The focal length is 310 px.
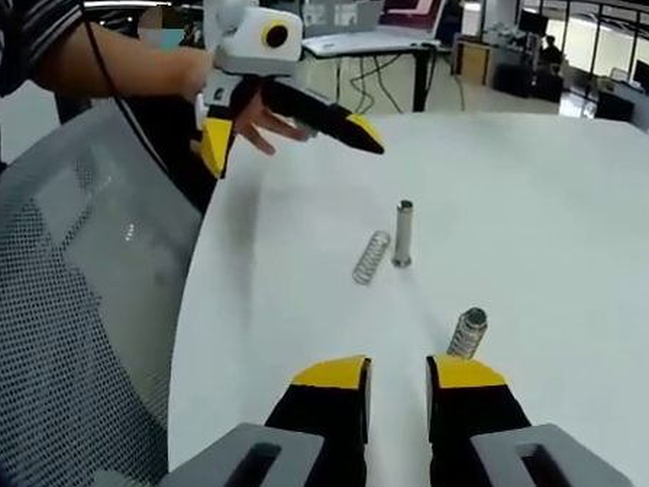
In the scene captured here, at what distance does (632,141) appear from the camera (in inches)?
18.71

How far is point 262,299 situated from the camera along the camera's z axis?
23.7cm

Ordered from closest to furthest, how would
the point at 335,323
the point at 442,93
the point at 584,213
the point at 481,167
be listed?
1. the point at 335,323
2. the point at 584,213
3. the point at 481,167
4. the point at 442,93

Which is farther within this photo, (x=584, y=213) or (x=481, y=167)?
(x=481, y=167)

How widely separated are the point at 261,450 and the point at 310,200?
0.299m

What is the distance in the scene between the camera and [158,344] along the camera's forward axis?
8.58 inches

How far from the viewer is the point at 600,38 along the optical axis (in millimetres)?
2654

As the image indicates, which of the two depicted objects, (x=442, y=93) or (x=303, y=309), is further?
(x=442, y=93)

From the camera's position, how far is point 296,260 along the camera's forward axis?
0.269m

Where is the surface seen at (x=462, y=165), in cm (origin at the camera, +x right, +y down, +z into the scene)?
(18.7, -10.7, 38.0)

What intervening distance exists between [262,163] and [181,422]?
362 millimetres

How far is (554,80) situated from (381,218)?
5345 millimetres

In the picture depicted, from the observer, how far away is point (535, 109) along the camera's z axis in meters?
3.269

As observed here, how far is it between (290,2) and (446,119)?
5517mm

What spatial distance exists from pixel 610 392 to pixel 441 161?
1.161 ft

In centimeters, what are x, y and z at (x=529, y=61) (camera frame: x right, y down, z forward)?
(306.6, -287.2, 337.9)

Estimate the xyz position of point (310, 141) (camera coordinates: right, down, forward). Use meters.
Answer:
(-0.026, -0.166, 0.486)

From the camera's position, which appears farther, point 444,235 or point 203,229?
point 203,229

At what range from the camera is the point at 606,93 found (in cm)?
257.9

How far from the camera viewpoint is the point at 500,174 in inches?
13.96

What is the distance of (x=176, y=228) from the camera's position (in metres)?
0.299

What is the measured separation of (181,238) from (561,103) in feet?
17.855

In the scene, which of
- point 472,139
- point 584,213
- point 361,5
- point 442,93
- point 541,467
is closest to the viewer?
point 541,467
